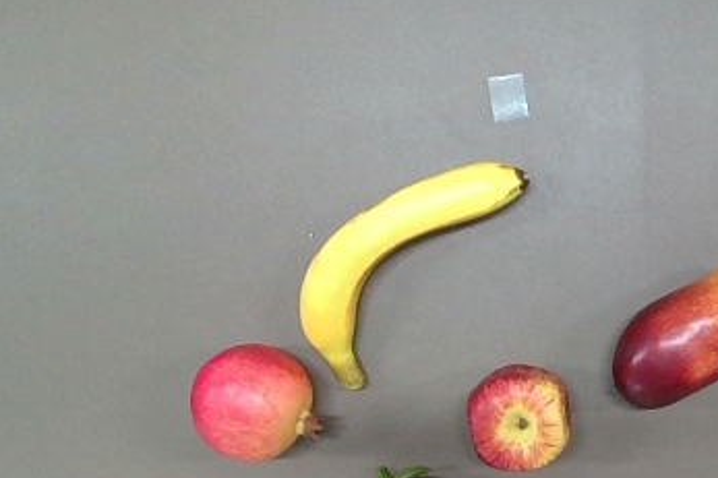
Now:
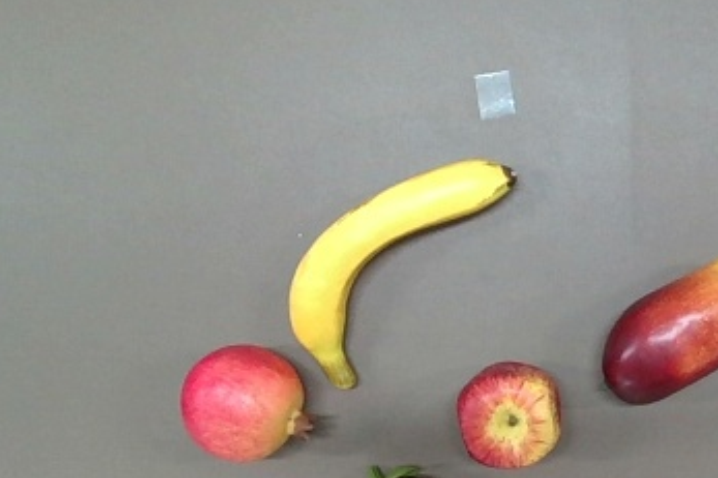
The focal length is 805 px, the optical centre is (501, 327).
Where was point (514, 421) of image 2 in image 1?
[524, 423]
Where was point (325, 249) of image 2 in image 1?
[337, 250]
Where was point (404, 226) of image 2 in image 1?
[416, 228]
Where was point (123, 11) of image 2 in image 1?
[137, 9]
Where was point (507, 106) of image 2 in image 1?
[521, 109]
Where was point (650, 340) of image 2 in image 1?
[661, 344]
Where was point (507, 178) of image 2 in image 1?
[520, 181]
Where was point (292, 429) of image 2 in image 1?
[301, 429]
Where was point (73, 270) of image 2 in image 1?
[83, 267]
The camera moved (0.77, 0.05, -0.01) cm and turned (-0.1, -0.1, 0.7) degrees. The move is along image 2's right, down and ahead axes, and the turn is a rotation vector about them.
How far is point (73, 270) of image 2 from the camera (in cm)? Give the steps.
In image 1: (83, 267)
Lens distortion: small
Corrected for the turn = (83, 267) rotated by (0.1, 0.1, -0.7) degrees = (84, 271)
Disparity in x = 84 - 73 = 11 px
Pixels from centre = 84 - 501 = -417 px
Depth = (focal length * move right - pixels from centre * move ahead) / disparity = (805 * 0.77 - (-417) * (-0.01)) / 11 = (619.85 - 4.17) / 11 = 615.68 / 11 = 56.0 cm
